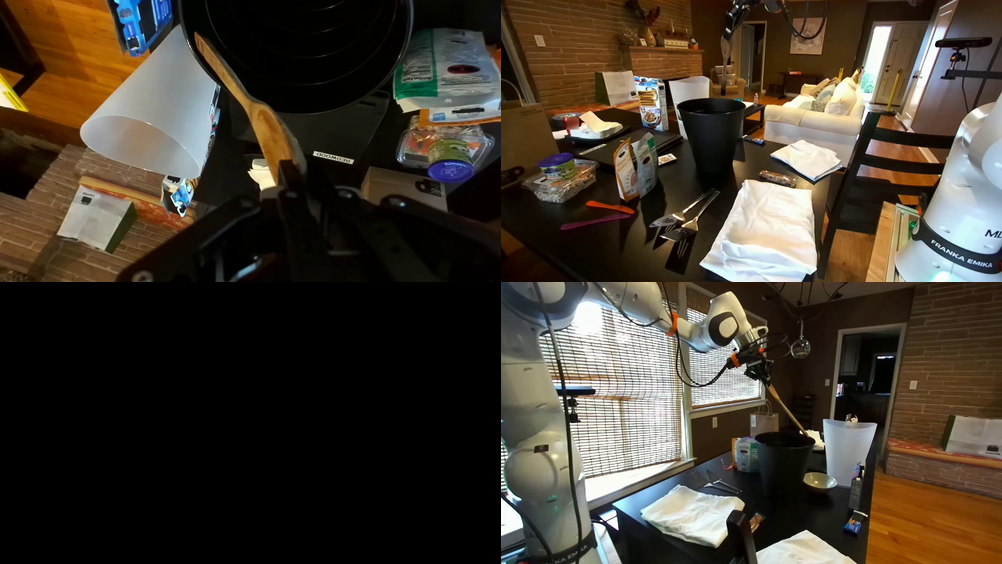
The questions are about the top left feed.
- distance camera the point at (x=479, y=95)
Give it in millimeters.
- approximately 487 millimeters
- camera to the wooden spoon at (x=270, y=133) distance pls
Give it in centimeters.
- approximately 18.8 centimeters
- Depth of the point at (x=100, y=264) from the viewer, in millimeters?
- approximately 2958 millimeters
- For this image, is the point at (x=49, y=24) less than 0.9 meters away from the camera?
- no
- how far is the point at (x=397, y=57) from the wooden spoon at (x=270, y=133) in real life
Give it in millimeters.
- approximately 268 millimeters
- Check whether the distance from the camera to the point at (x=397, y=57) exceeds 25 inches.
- no
